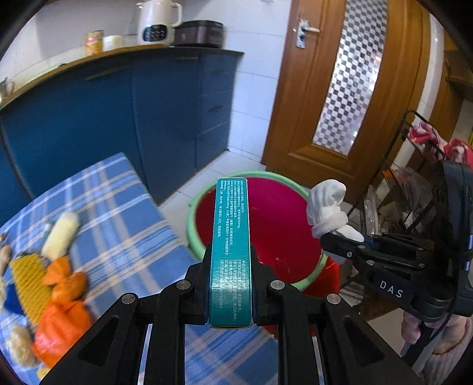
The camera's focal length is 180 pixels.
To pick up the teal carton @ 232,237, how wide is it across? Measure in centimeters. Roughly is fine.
2 centimeters.
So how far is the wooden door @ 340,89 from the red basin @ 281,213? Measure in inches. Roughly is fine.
33 inches.
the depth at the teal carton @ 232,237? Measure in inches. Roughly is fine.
4 inches.
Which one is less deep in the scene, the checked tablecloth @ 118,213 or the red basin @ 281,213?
The checked tablecloth.
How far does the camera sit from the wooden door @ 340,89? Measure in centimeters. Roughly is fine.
71 centimeters.
